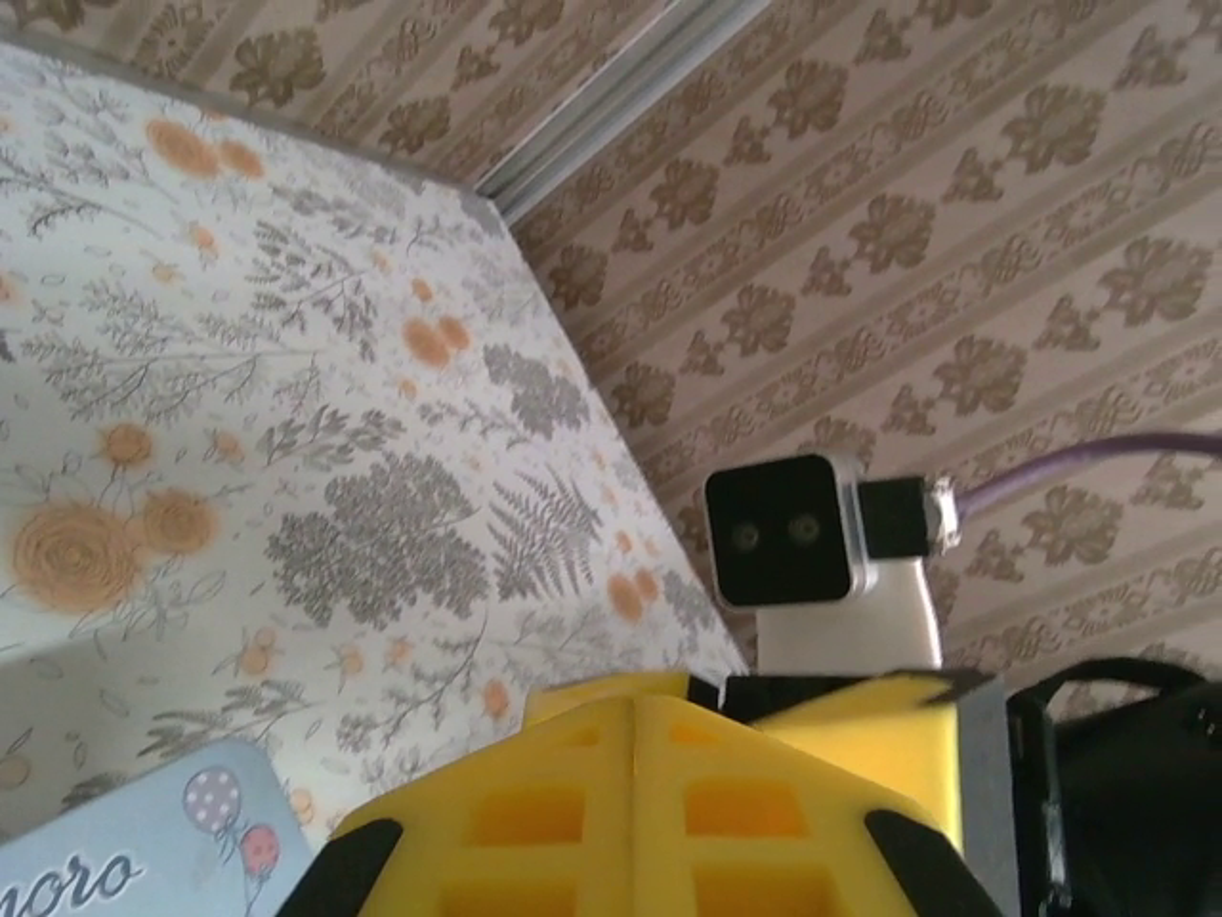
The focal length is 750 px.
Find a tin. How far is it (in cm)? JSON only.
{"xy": [134, 862], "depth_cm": 18.2}
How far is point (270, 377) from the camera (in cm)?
39.6
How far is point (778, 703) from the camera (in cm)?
18.9
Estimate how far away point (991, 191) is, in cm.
59.2
